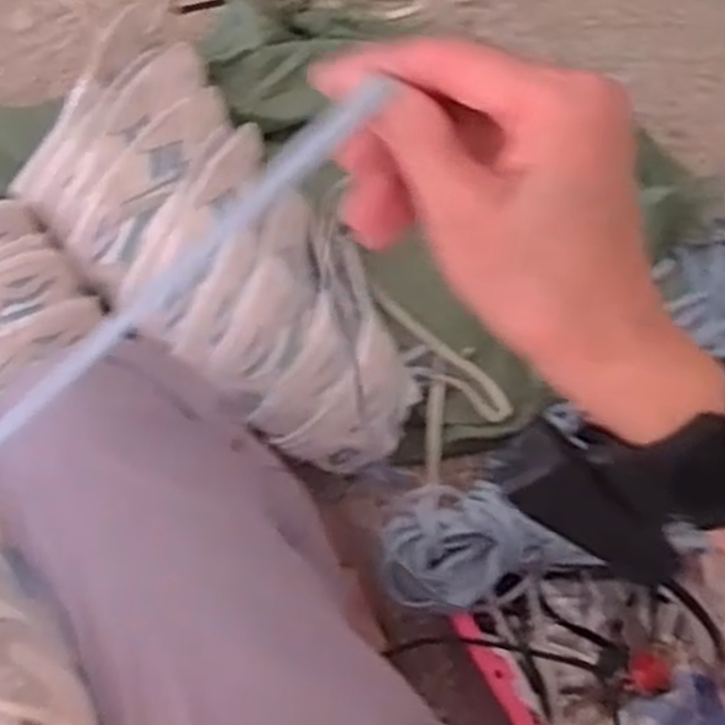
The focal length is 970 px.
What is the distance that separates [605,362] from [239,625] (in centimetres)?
21.4

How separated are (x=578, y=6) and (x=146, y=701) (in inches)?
38.95

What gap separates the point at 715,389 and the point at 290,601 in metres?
0.222

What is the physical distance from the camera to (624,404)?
32.4 cm

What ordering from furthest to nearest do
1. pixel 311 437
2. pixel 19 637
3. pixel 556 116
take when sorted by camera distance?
pixel 311 437, pixel 19 637, pixel 556 116

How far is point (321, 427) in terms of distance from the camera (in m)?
0.820

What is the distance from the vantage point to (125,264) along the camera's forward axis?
0.838 meters

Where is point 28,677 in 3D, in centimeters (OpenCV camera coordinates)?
(-14.5, 13.6, 40.4)

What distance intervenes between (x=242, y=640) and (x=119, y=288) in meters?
0.482

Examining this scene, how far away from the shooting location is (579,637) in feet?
2.948

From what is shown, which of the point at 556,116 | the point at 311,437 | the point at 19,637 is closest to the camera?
the point at 556,116

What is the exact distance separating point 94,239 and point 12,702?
53.5 cm

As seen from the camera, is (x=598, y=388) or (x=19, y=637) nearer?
(x=598, y=388)

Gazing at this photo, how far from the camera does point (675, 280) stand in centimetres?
102.7

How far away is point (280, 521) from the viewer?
58.4 cm

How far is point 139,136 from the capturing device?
879mm

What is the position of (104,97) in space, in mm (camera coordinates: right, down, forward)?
(-239, -245, 875)

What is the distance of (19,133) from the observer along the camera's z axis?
974 millimetres

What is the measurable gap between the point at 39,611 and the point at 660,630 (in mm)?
633

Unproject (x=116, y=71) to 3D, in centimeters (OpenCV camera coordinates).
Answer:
(-23.4, -27.5, 89.8)

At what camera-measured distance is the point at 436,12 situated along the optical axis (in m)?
1.115

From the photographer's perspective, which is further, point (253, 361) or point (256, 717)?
point (253, 361)
